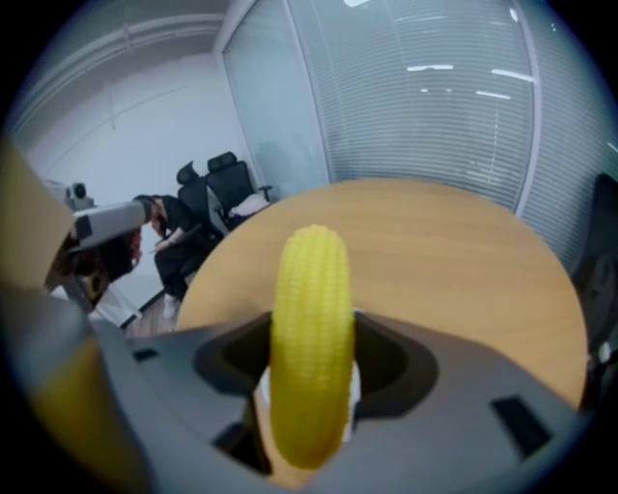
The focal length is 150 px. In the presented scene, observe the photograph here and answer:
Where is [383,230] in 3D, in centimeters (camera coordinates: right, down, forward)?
(16.9, -3.2, 31.9)

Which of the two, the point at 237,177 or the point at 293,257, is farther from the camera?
the point at 237,177

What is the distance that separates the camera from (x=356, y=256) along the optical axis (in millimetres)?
272

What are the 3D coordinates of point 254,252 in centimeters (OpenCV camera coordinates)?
(-14.5, 2.1, 35.4)

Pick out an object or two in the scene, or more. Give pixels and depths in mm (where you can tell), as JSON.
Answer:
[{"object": "plate", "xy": [355, 392]}, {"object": "corn cob", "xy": [312, 318], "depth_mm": 72}]

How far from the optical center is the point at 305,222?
1.412 feet

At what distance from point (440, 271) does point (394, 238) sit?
11.7 cm

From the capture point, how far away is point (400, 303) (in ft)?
0.58

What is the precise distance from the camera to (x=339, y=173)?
88.2 centimetres

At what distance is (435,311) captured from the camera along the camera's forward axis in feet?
0.49

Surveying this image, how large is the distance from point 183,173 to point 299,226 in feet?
4.88

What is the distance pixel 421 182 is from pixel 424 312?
0.64m

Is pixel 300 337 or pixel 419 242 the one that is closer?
pixel 300 337

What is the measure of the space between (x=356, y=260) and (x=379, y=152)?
682 millimetres

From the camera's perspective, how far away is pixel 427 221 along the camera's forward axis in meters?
0.31

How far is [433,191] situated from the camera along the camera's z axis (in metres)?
0.45

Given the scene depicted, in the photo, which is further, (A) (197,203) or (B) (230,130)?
(B) (230,130)

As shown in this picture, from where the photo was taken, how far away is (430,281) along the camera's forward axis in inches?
7.38
